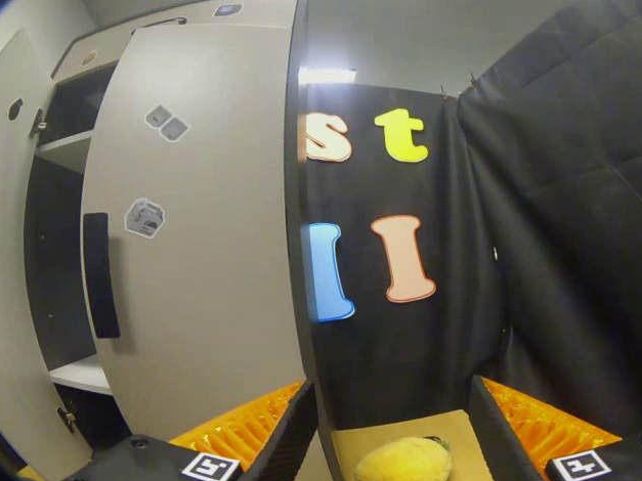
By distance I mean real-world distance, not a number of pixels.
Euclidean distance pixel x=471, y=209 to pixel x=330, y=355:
738 mm.
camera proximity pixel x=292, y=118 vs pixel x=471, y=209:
Pixel x=292, y=118.
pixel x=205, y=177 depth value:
372 mm.
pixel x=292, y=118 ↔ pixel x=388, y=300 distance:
733 mm.
